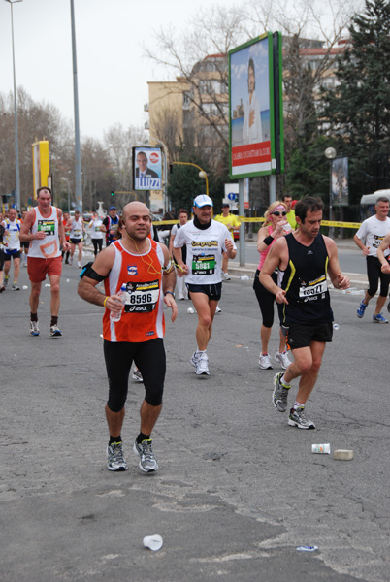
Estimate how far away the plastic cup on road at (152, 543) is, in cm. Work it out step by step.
Endpoints: (142, 542), (163, 542)
True span ≈ 10.1 cm
Span in the image = 163 − 142 = 21 px
Focal length ≈ 810 px
Depth = focal length × true span / span in the image = 810 × 10.1 / 21 = 389.6 cm
